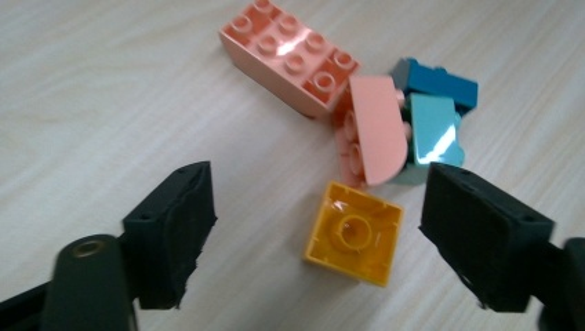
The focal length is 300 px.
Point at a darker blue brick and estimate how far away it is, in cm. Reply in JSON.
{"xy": [438, 79], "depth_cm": 13.1}
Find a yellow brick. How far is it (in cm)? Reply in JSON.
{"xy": [355, 232], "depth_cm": 11.9}
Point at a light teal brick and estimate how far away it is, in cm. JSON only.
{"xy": [435, 130], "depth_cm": 12.2}
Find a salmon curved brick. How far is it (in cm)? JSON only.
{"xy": [375, 127], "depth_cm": 12.0}
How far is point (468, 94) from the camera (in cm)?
12.9
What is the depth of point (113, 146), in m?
0.138
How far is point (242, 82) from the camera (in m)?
0.156
